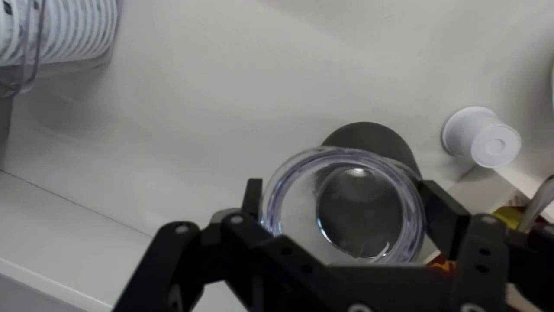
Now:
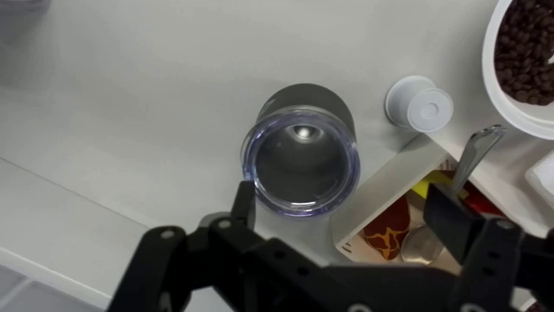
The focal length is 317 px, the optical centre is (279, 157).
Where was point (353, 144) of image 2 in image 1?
hidden
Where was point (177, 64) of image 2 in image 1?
[232, 107]
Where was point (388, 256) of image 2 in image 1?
hidden
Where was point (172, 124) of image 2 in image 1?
[227, 163]
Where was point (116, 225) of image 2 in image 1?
hidden
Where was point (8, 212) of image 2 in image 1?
[81, 254]
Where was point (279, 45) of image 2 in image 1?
[332, 84]
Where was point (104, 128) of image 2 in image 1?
[162, 169]
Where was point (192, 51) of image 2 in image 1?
[246, 94]
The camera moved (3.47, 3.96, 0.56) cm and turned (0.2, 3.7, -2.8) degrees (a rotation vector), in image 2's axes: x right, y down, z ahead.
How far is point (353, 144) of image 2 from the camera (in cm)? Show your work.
In image 1: hidden, so can't triangulate
Depth by eye ≈ 22.0 cm
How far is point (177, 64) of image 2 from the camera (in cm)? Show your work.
In image 1: (232, 107)
Lens distortion: small
With the camera's turn undone = (232, 107) rotated by (-0.2, -3.7, 2.8) degrees = (213, 105)
Disparity in y = 105 - 64 = 41 px
Pixels from centre = 105 - 157 = -52 px
Depth = (focal length * move down - pixels from centre * move ahead) / disparity = (317 * 3.96 - (-52) * 0.56) / 41 = (1255.32 - (-29.12)) / 41 = 1284.44 / 41 = 31.3 cm
